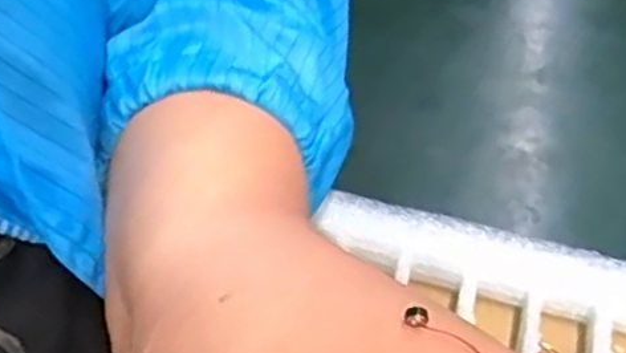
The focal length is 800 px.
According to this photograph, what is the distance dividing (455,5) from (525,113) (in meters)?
0.093

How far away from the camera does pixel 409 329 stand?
6.18 inches

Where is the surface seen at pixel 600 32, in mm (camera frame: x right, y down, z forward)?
(179, -89, 478)

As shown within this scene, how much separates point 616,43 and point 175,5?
0.321 metres

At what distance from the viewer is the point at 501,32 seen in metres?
0.480

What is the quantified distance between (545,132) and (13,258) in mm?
312

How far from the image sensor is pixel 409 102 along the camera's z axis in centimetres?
47.5

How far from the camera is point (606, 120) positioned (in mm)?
444

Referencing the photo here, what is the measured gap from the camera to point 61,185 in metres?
0.215

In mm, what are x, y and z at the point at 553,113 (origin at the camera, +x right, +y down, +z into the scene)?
(139, -36, 450)

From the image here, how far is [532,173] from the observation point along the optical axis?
0.432 m

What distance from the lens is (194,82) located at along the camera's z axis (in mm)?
227

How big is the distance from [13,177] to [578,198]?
0.315 metres

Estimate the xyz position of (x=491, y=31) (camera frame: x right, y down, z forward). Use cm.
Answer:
(11.0, -9.0, 48.0)

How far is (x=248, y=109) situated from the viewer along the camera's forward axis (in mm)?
225

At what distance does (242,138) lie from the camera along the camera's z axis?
0.217m
